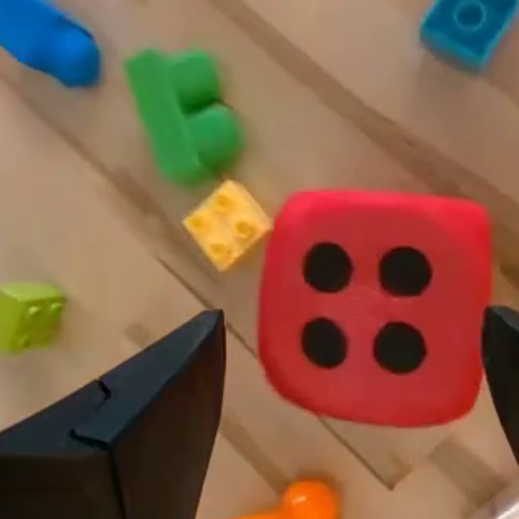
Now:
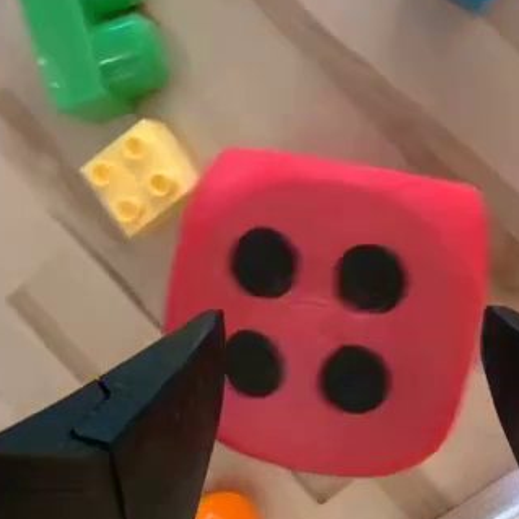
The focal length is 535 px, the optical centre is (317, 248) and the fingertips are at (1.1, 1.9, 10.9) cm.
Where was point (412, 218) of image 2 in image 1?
[431, 225]
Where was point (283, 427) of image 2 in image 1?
[351, 388]
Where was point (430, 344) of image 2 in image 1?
[454, 316]
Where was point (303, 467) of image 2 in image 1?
[370, 420]
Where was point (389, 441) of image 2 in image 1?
[431, 394]
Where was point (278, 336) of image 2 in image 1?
[341, 320]
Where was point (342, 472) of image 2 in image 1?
[398, 422]
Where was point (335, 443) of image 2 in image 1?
[390, 397]
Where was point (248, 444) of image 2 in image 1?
[326, 405]
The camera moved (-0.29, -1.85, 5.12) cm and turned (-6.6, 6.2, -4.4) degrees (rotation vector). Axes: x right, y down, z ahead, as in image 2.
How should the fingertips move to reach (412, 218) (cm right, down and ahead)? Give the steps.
In image 1: (431, 225)
Lens distortion: small
Corrected for the turn = (431, 225) rotated by (6.6, -6.2, 4.4) degrees = (376, 170)
Shift in y = 170 - 218 = -48 px
Pixels from centre = 170 - 248 = -78 px
Depth = (focal length * move down - pixels from centre * move ahead) / shift = (535 * (-1.85) - (-78) * 5.12) / (-48) = (-989.75 - (-399.36)) / (-48) = -590.39 / (-48) = 12.3 cm
Right of the camera = (x - centre x) * depth / focal length = (412 - 317) * 12.3 / 535 = 2.2 cm
Down from the camera = (y - centre y) * depth / focal length = (218 - 248) * 12.3 / 535 = -0.7 cm
From the fingertips = (right, down, depth) - fingertips = (2.2, -0.7, 12.3) - (1.1, 1.9, 10.9) = (1.1, -2.6, 1.4) cm
Is that point where the fingertips would close? no
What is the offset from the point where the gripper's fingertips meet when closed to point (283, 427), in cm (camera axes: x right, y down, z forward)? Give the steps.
In image 1: (351, 388)
Lens distortion: small
Corrected for the turn = (351, 388) rotated by (6.6, -6.2, 4.4) degrees = (285, 324)
Shift in y = 324 - 427 = -103 px
Pixels from centre = 324 - 248 = 76 px
Depth = (focal length * move down - pixels from centre * move ahead) / shift = (535 * (-1.85) - 76 * 5.12) / (-103) = (-989.75 - 389.12) / (-103) = -1378.87 / (-103) = 13.4 cm
Right of the camera = (x - centre x) * depth / focal length = (283 - 317) * 13.4 / 535 = -0.9 cm
Down from the camera = (y - centre y) * depth / focal length = (427 - 248) * 13.4 / 535 = 4.5 cm
From the fingertips = (right, down, depth) - fingertips = (-0.9, 4.5, 13.4) - (1.1, 1.9, 10.9) = (-2.0, 2.6, 2.5) cm
Is that point where the fingertips would close? no
